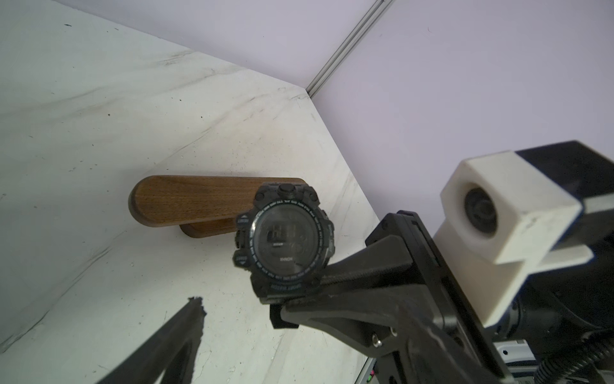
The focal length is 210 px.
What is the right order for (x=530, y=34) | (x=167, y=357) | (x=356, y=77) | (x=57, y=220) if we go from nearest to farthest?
(x=167, y=357) < (x=57, y=220) < (x=530, y=34) < (x=356, y=77)

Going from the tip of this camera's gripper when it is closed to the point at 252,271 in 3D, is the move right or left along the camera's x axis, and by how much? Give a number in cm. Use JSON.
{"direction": "left", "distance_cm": 2.6}

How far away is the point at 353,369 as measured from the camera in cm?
37.3

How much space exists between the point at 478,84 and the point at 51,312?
0.86 metres

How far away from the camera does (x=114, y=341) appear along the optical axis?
21.1 centimetres

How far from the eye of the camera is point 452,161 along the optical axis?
2.043ft

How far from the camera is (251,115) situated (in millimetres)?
524

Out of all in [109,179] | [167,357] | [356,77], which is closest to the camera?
[167,357]

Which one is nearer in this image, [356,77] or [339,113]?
[356,77]

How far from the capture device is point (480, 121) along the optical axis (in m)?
0.57

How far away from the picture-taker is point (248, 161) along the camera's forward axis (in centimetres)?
44.5

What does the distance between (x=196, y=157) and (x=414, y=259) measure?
356 mm

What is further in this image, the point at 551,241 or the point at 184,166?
the point at 184,166

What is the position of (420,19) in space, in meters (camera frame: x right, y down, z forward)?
(0.343, -0.461, 0.623)

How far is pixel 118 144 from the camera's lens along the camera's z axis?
0.977 feet

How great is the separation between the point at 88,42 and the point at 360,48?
710 mm

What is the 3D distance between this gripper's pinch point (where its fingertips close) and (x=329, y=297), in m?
0.03

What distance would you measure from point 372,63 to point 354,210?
1.540 feet

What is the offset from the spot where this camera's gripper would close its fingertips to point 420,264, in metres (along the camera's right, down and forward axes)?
(0.073, -0.007, 0.039)

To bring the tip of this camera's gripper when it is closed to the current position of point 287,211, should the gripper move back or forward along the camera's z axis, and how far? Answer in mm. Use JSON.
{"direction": "forward", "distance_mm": 24}

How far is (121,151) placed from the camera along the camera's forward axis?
0.30 metres

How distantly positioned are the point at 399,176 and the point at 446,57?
1.099ft

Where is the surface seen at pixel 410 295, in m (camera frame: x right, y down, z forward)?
(0.060, 0.055, 0.119)

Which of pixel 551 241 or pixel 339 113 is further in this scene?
pixel 339 113

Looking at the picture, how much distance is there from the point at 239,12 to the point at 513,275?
2.073 feet

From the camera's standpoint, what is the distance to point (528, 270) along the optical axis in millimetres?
87

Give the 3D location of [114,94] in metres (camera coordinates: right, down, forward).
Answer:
(-0.285, -0.134, 0.326)
